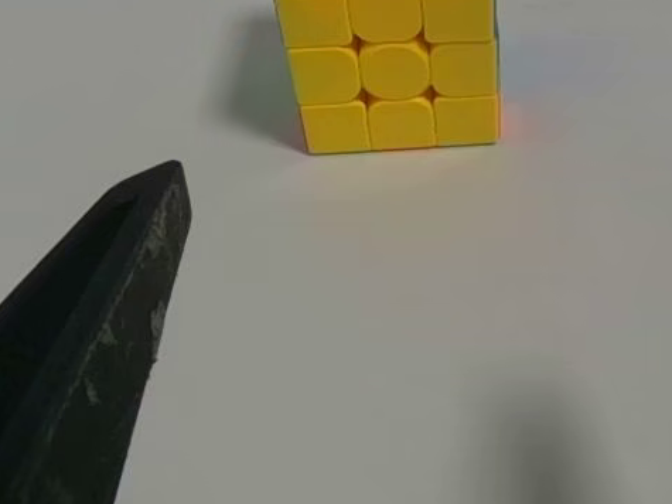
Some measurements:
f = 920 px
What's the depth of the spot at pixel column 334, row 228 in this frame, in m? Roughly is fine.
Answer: The depth is 0.25 meters.
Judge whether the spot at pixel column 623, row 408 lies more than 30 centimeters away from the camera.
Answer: no
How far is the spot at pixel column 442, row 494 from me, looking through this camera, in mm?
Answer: Around 191 millimeters.
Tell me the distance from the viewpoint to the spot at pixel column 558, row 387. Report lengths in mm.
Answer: The camera is 204 millimeters from the spot at pixel column 558, row 387.
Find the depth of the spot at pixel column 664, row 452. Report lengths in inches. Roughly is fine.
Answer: The camera is 7 inches from the spot at pixel column 664, row 452.
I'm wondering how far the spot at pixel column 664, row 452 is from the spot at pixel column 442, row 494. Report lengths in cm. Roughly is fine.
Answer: roughly 5 centimeters
